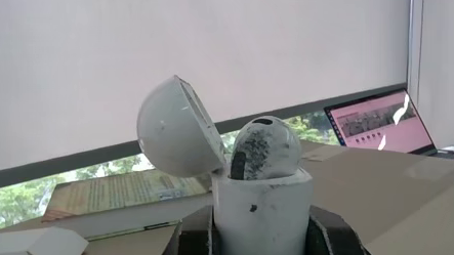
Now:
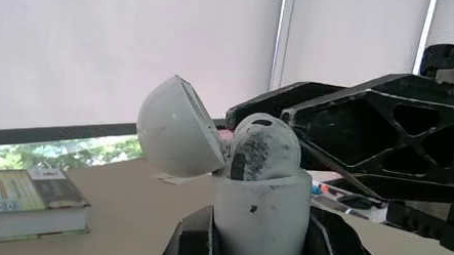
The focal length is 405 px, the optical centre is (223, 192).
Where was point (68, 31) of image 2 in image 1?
[202, 36]
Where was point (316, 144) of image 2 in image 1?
moved
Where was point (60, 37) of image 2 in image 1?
[197, 43]
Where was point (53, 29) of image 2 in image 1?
[190, 37]
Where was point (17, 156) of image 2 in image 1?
hidden
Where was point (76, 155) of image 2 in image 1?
hidden
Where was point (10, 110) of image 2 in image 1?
hidden
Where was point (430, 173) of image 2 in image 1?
moved
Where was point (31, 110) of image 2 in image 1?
hidden
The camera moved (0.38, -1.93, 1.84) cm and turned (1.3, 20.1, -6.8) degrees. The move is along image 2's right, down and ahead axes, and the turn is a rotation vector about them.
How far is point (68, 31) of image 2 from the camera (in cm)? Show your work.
In image 1: (202, 36)
Lens distortion: small
Corrected for the turn = (202, 36) rotated by (-1.3, -20.1, 6.8) degrees = (72, 25)
Disparity in y = 25 − 31 = -6 px, too small to triangulate
Depth ≈ 79.3 cm
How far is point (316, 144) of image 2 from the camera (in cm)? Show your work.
In image 1: it moved, so can't triangulate
Depth ≈ 8.9 cm
